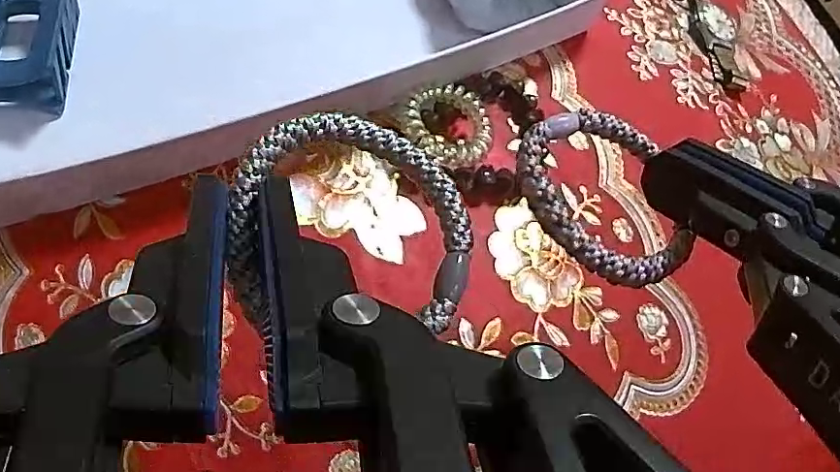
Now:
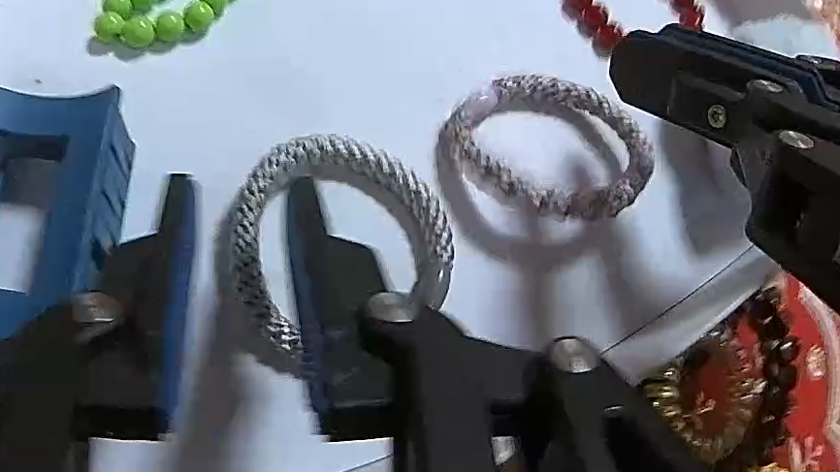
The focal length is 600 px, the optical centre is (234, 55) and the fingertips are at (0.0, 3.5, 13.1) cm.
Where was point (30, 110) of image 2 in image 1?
out of view
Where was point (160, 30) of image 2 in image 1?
out of view
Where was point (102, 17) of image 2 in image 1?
out of view
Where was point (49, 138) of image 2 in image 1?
out of view
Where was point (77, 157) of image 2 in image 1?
[47, 6]
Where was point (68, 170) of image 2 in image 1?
[42, 14]
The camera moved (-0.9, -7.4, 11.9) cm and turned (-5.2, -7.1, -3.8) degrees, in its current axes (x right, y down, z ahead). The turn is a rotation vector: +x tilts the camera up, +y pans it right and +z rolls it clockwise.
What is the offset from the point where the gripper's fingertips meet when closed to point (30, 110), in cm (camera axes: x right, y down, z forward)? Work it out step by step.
Same point in image 1: out of view, so can't triangulate
Estimated depth ≈ 14.3 cm
Right of the camera ≈ -5.1 cm
Down from the camera ≈ 1.4 cm
Offset = (right, down, depth) − fingertips = (-5.1, 1.4, 14.3) − (0.0, 3.5, 13.1) = (-5.1, -2.1, 1.2) cm
Between the fingers? no
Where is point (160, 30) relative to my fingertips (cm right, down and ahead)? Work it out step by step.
Same point in image 1: out of view, so can't triangulate
Estimated depth ≈ 18.0 cm
Right of the camera = (x − centre x) × depth / focal length = (160 − 234) × 18.0 / 600 = -2.2 cm
Down from the camera = (y − centre y) × depth / focal length = (30 − 55) × 18.0 / 600 = -0.8 cm
Offset = (right, down, depth) − fingertips = (-2.2, -0.8, 18.0) − (0.0, 3.5, 13.1) = (-2.2, -4.3, 4.9) cm
Between the fingers? no
